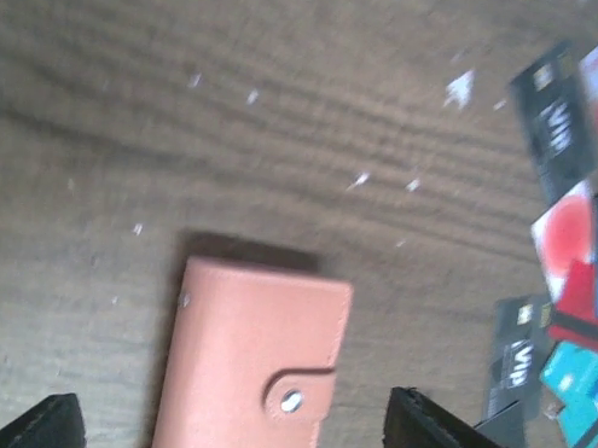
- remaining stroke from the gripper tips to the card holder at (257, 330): 89 millimeters.
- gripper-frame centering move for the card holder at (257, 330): Right by 10 millimeters, down by 41 millimeters.
